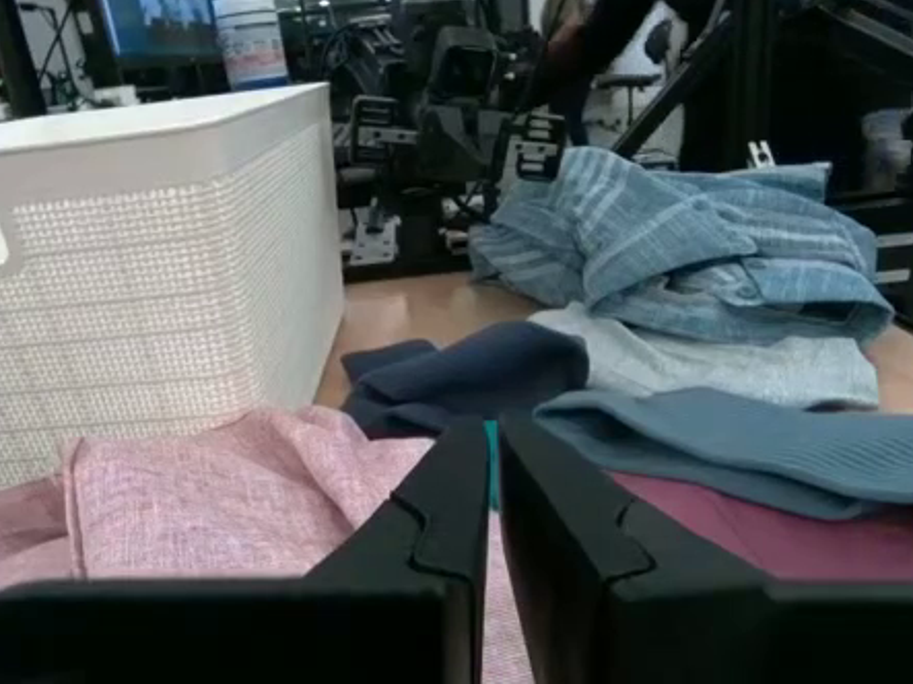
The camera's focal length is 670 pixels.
> When the pink cloth at pixel (x=231, y=501) is dragged toward the photo's centre, which side of it trails, left or right?
(A) left (B) right
(A) left
> Suppose the pink cloth at pixel (x=231, y=501) and a cup placed at the exact middle of the image trade positions. Which way does the pink cloth at pixel (x=231, y=501) travel, left or right?
(A) right (B) left
(A) right
> After flipping this image so left swaps with right, is the ribbed teal cloth at pixel (x=825, y=466) on the left or right?
(A) right (B) left
(B) left
